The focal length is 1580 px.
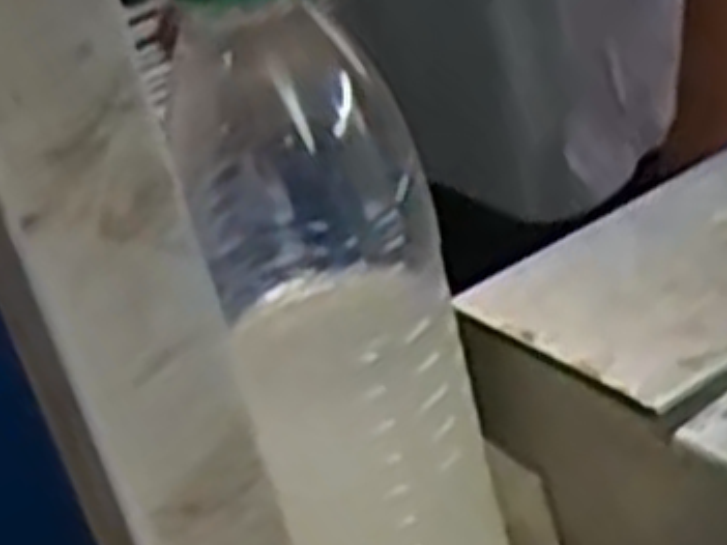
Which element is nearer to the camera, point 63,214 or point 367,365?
point 63,214

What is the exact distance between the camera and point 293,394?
411mm

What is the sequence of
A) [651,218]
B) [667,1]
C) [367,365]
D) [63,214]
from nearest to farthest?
[63,214] → [367,365] → [651,218] → [667,1]

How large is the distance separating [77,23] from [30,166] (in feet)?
0.106

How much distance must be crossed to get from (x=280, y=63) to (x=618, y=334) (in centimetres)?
12.4

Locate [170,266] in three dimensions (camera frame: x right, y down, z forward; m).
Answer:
(-0.044, -0.001, 0.380)

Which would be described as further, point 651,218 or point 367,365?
point 651,218

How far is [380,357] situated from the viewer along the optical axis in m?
0.402

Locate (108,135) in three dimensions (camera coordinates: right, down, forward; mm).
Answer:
(-55, -30, 358)

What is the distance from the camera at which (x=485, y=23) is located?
1.199 m

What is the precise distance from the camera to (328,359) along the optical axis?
41.2 centimetres

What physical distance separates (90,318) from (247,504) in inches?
2.80

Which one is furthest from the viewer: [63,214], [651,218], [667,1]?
[667,1]

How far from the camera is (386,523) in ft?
1.404

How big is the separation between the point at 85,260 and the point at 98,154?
0.026 metres

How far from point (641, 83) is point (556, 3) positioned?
9.7cm

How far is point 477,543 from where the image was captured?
444mm

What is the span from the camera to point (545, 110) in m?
1.217

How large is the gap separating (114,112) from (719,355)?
0.167 m

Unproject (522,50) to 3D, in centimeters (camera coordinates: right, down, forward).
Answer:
(12.0, -16.7, 119.1)

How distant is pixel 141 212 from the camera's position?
0.370 meters

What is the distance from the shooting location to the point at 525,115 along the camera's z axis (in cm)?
122.2
